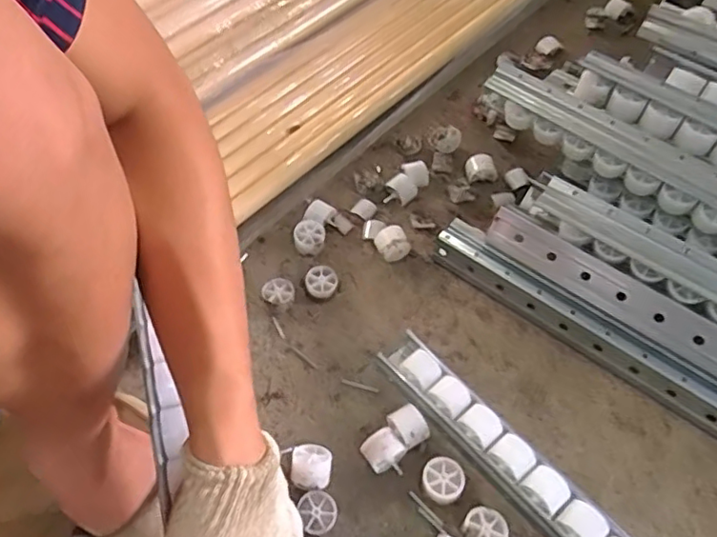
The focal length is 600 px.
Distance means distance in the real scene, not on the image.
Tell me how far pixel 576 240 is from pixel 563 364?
12.6cm

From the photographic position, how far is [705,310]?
560 mm

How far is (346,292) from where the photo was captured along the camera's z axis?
66.1cm

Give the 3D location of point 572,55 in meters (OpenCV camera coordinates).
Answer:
(0.319, -0.321, 0.920)

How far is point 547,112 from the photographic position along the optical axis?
2.170ft

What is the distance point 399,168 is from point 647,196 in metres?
0.289

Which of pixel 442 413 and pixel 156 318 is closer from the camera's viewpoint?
pixel 156 318

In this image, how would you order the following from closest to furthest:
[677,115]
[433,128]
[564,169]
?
[677,115]
[564,169]
[433,128]

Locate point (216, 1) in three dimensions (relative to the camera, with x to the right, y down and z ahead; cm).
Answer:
(-21.1, -39.8, 86.7)

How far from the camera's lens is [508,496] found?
0.535m

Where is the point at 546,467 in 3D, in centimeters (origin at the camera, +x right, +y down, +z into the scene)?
(15.7, 16.8, 52.2)

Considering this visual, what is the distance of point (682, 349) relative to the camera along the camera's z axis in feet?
1.880

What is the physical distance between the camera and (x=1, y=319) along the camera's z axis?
24.6 cm

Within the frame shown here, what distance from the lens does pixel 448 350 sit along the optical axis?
0.627 metres

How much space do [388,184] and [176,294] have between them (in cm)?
43.7

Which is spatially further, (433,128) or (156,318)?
(433,128)

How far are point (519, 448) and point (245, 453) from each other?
11.37 inches

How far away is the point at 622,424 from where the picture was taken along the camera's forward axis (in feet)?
1.938

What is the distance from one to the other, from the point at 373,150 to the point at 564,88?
0.244 meters

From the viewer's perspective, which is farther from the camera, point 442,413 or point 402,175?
point 402,175

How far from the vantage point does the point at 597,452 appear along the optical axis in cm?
57.6

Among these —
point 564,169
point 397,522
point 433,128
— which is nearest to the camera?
point 397,522

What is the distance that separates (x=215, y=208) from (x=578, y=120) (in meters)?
0.451
